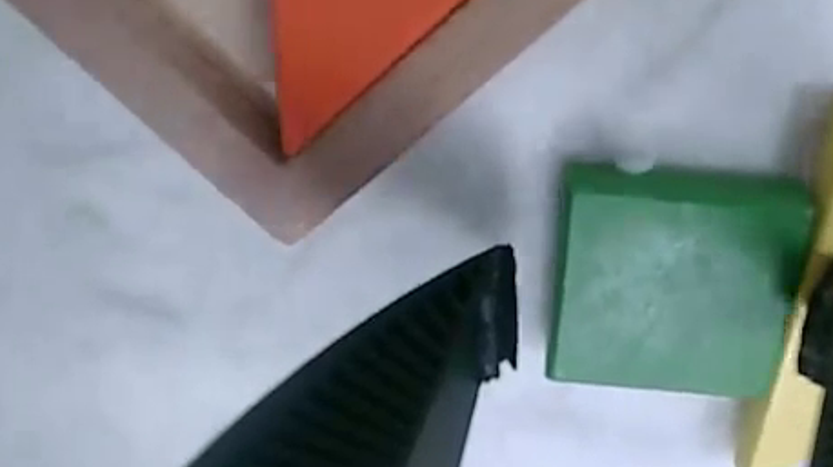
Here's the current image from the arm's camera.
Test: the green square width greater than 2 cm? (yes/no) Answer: Yes.
